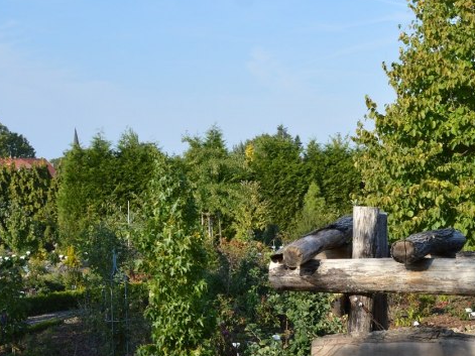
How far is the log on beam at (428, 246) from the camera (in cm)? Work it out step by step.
Endpoints: (390, 253), (466, 238)
Physical size ≈ 35.2 cm
Apparent size = √((466 − 390)² + (253 − 238)²) = 77 px
Focal length ≈ 740 px
Depth = focal length × physical size ÷ apparent size = 740 × 35.2 ÷ 77 = 338.3 cm
